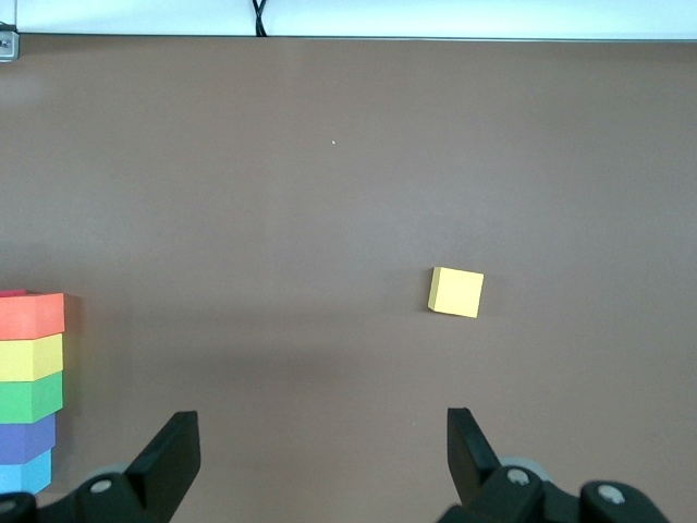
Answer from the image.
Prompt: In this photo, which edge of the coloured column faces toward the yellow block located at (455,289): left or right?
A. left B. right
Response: B

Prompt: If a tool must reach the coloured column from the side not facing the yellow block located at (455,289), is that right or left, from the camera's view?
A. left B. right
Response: A

